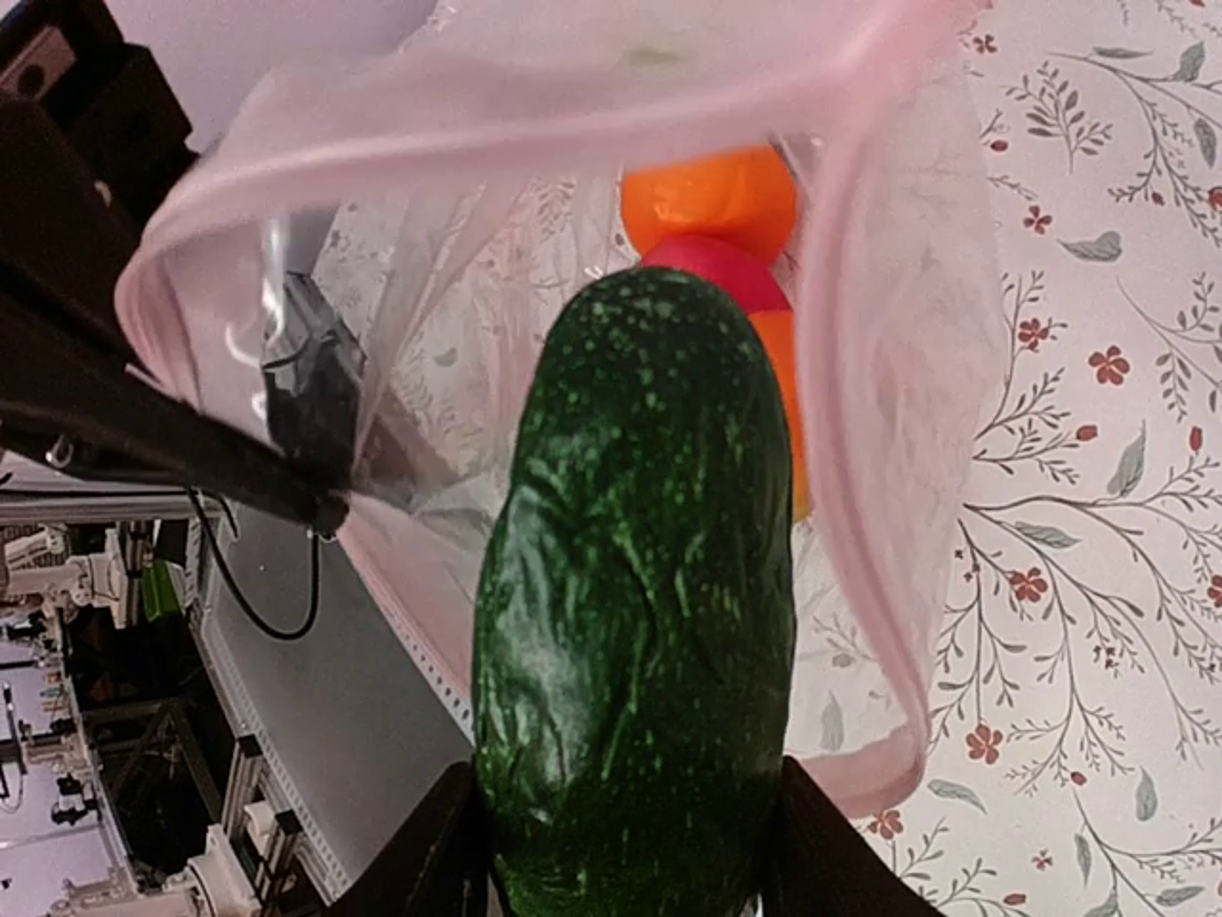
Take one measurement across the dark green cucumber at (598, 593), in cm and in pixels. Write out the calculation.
Actual size ≈ 3.7 cm
Edge pixels: (480, 593), (791, 593)
Size in the image = 791 - 480 = 311 px
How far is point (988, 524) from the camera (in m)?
0.24
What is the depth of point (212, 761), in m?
2.69
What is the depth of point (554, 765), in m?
0.07
